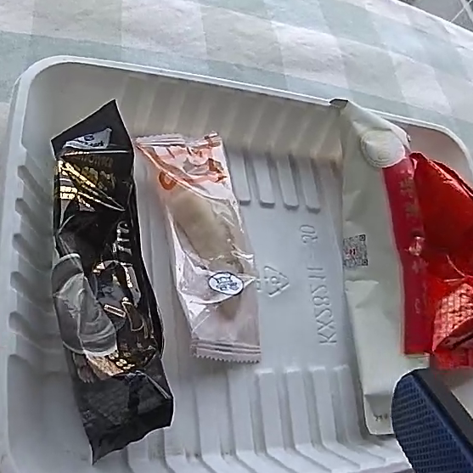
Is the black foil packet narrow enough relative to a 7.7 cm gripper opening? Reply YES or NO.

YES

In this wrist photo, which way must the black foil packet be shifted sideways to sit at the horizontal centre?

right

